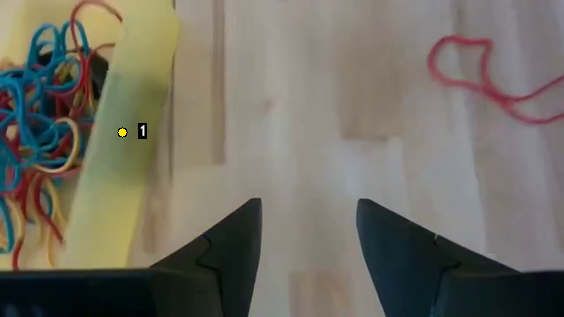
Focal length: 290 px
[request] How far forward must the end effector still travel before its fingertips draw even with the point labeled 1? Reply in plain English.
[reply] The approach-axis offset between the TCP and the point labeled 1 is 0.082 m.
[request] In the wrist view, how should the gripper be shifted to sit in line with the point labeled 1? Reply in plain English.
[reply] The in-plane displacement between the gripper axis and the point labeled 1 amounts to 0.115 m left and 0.010 m up.
